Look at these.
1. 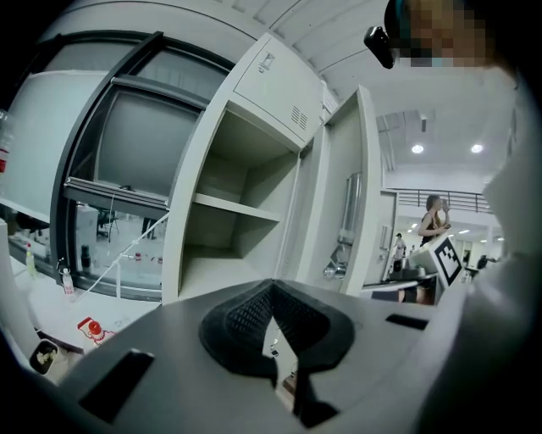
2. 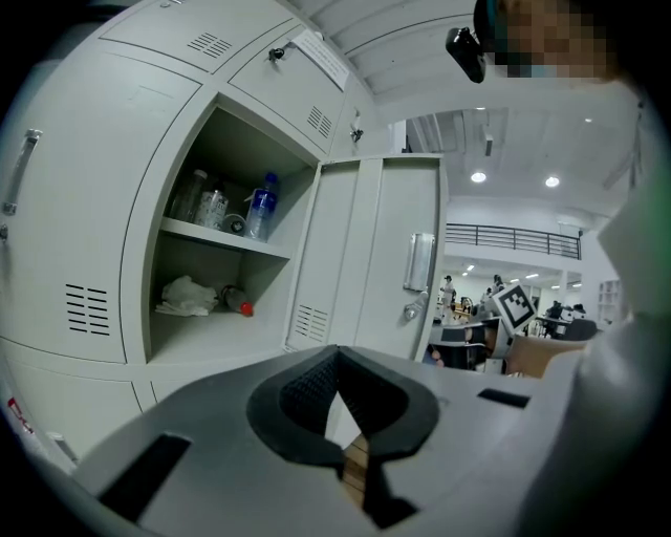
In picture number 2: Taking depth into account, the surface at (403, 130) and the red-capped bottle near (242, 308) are 330.8 cm apart.
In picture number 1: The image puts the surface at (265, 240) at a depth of 44.8 cm.
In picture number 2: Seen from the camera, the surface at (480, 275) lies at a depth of 456.9 cm.
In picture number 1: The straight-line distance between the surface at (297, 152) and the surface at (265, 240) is 31.4 cm.
